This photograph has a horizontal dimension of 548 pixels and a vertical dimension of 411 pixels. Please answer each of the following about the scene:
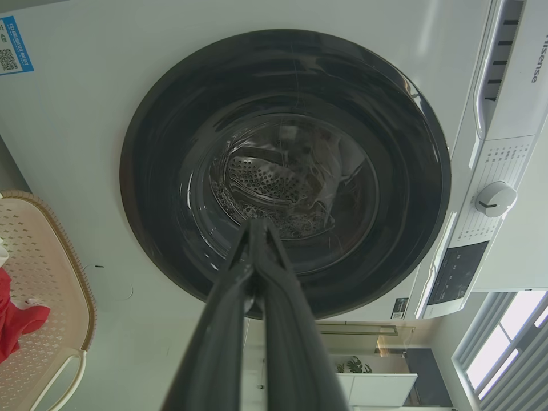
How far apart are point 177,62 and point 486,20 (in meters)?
0.376

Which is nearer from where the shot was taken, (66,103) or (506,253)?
(66,103)

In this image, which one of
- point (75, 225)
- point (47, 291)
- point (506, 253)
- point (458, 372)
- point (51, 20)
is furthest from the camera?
point (458, 372)

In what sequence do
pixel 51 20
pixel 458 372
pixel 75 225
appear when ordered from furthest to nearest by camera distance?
pixel 458 372 > pixel 75 225 > pixel 51 20

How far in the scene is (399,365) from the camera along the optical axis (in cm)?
299.6

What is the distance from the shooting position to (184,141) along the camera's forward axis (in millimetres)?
399

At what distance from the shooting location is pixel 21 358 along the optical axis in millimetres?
383

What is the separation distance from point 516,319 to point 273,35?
8.904 ft

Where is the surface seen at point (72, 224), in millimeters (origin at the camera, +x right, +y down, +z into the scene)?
(-374, 35, 481)

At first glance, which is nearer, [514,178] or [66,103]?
[66,103]

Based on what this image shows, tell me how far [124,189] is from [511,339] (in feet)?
9.370

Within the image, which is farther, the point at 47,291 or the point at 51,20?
the point at 47,291

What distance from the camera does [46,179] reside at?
43.9 centimetres

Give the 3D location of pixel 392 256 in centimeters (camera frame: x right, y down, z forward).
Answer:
(19.1, 8.3, 45.6)

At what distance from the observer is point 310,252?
52.0cm

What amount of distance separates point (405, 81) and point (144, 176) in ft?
1.194

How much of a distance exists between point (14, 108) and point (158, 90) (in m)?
0.246

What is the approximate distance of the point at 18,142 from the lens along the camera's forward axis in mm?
408

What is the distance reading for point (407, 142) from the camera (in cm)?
36.7

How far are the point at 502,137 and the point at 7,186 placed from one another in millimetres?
799

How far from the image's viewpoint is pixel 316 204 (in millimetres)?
490

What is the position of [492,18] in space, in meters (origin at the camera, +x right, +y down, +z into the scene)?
(0.253, -0.217, 0.334)

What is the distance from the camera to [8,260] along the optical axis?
386mm
